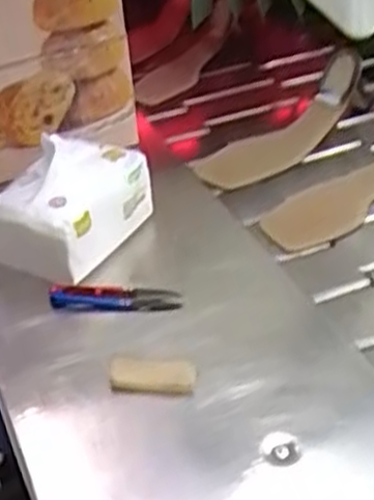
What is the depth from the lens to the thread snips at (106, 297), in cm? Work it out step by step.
Edge pixels: (49, 296), (180, 301)
Physical size across the line of sight ≈ 10.6 cm
Size in pixels = √((180 - 49)² + (301 - 296)²) = 131 px
Focal length ≈ 790 px
Depth = focal length × physical size / size in pixels = 790 × 10.6 / 131 = 63.9 cm
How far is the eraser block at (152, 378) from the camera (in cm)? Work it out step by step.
Edge pixels: (108, 374), (196, 378)
Physical size across the line of sight ≈ 6.2 cm
Size in pixels = √((196 - 108)² + (378 - 374)²) = 88 px
Depth = focal length × physical size / size in pixels = 790 × 6.2 / 88 = 55.7 cm
